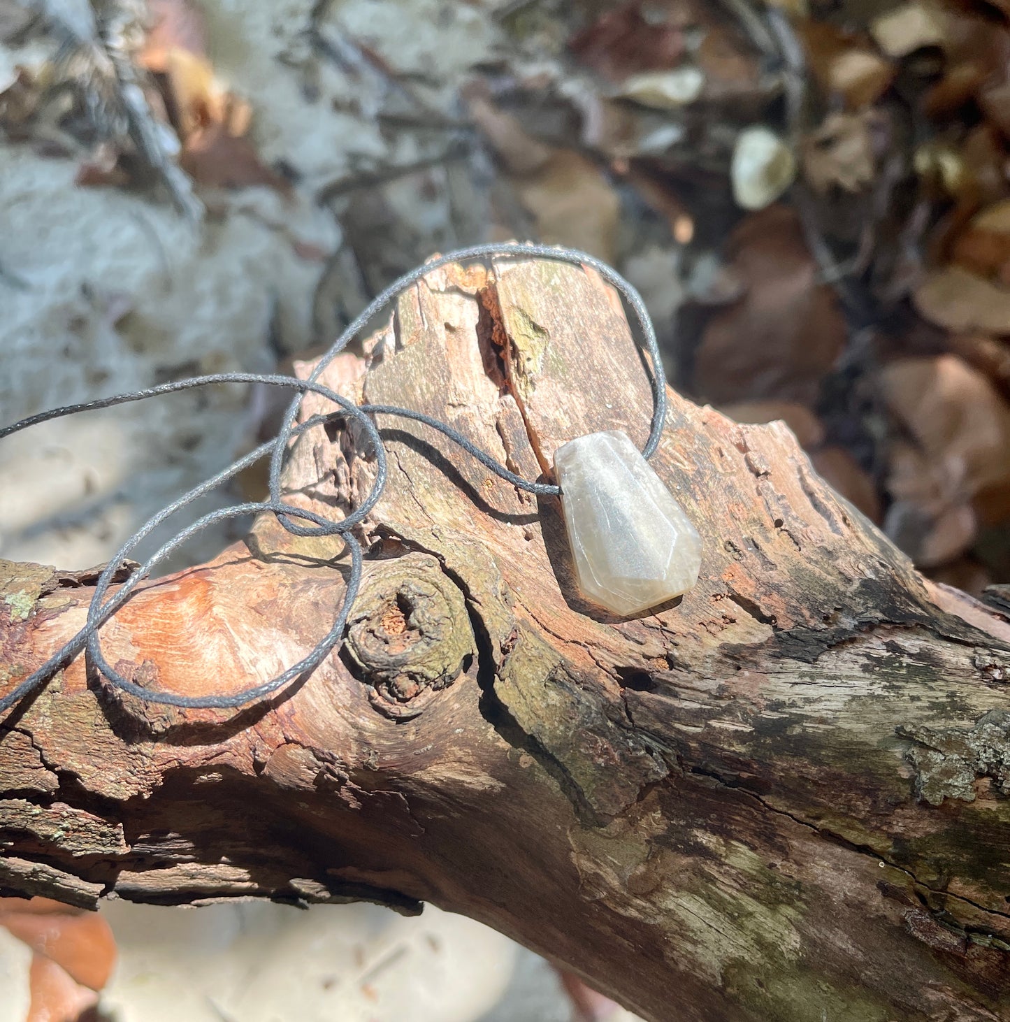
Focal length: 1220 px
Question: nearer the camera? the brown fallen leaf at (770, 318) or the moonstone pendant at (623, 524)
Answer: the moonstone pendant

Question: Please work out how wide the brown fallen leaf at (770, 318) is.
Answer: 40 millimeters

Question: Guess the length of the moonstone pendant at (623, 524).
Answer: 31 millimeters

